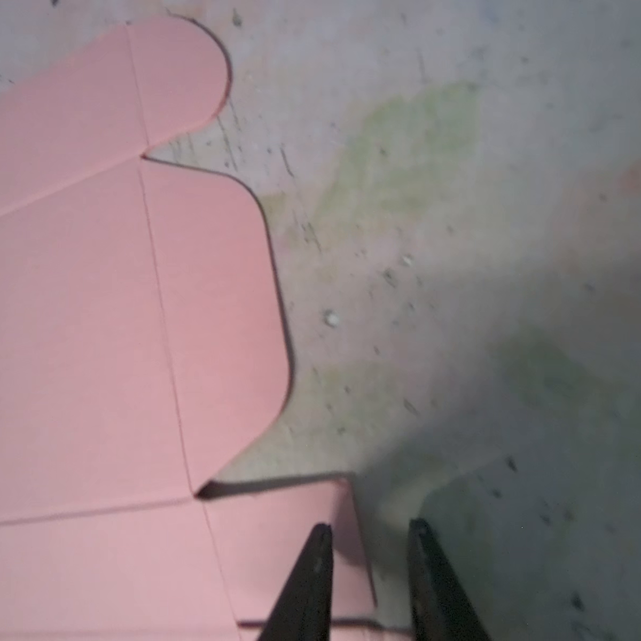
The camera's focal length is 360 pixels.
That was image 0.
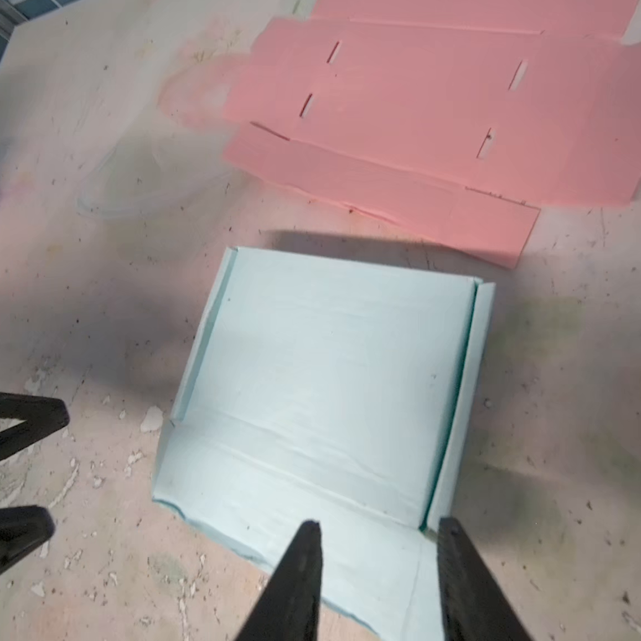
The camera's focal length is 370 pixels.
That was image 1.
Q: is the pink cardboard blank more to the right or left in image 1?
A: right
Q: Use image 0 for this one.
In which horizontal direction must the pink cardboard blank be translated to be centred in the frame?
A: right
